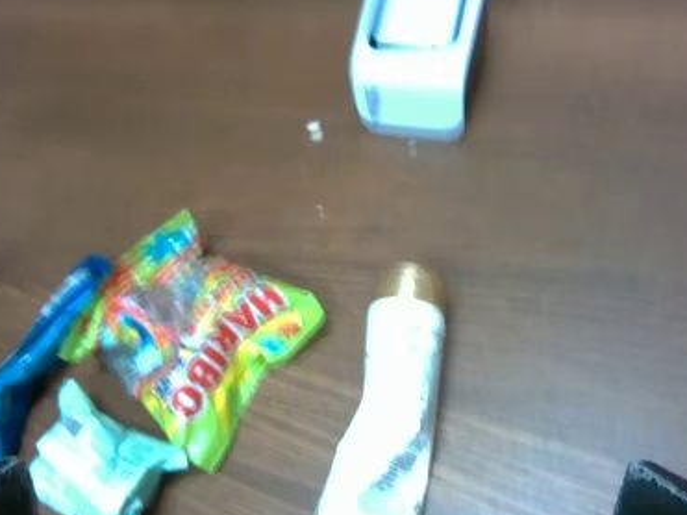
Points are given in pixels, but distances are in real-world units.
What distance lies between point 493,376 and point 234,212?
0.247 meters

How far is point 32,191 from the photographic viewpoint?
576 mm

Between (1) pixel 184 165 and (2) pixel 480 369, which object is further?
(1) pixel 184 165

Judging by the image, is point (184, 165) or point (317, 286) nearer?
point (317, 286)

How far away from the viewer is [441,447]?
365 mm

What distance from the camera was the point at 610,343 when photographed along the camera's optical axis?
1.222ft

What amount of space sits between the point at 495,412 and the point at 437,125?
0.227 m

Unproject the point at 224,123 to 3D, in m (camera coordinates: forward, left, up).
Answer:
(0.557, 0.110, 0.124)

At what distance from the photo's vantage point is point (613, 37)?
494 millimetres

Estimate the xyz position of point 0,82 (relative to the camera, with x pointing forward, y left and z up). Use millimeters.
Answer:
(686, 399, 204)

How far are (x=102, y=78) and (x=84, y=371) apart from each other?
0.340m

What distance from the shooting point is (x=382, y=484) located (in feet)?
1.061

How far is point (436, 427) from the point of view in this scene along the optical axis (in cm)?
37.2

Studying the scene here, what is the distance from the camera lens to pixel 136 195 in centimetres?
53.7

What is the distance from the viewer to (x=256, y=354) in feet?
1.353

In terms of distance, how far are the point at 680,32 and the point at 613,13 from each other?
54mm

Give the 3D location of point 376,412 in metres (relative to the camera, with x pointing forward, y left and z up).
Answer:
(0.340, -0.019, -0.088)

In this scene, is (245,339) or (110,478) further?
(245,339)

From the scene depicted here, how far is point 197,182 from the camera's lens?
527 millimetres

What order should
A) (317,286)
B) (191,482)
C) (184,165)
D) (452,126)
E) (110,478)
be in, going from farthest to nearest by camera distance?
(184,165) → (452,126) → (317,286) → (191,482) → (110,478)

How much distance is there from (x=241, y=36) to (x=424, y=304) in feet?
1.275

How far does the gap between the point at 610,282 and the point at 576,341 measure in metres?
0.047

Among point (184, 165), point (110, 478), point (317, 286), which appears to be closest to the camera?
point (110, 478)
